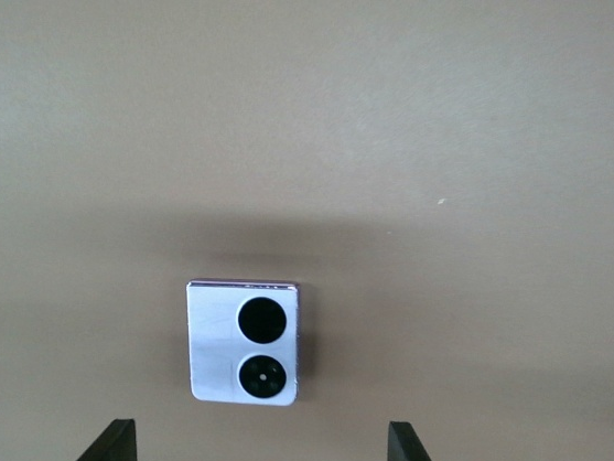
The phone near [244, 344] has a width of 7.3 centimeters.
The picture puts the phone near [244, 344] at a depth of 28.3 centimeters.
